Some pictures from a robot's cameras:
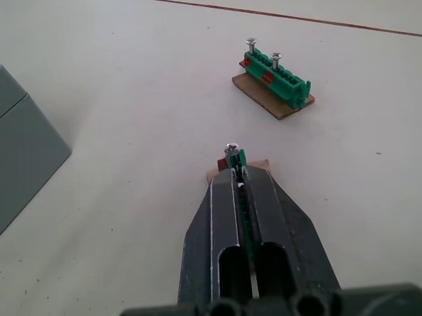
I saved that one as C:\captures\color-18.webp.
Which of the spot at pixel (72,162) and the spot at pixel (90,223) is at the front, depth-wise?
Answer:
The spot at pixel (90,223)
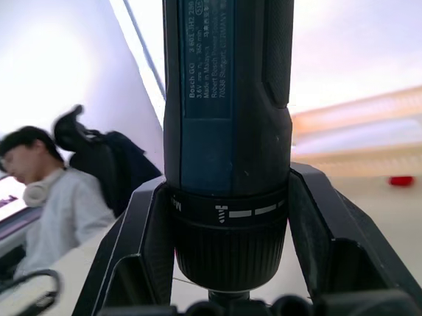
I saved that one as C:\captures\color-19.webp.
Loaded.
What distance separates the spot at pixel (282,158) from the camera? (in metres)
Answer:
About 0.080 metres
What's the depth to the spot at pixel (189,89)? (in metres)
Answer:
About 0.072 metres
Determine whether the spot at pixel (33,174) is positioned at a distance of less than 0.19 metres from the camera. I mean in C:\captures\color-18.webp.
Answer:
Yes
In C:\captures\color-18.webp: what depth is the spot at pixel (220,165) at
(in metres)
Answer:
About 0.116 metres
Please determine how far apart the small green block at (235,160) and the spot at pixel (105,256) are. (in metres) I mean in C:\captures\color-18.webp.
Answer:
About 0.064 metres
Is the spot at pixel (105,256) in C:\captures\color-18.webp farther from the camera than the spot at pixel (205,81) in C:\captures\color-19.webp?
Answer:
Yes
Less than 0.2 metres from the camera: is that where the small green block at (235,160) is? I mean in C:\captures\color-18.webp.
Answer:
Yes
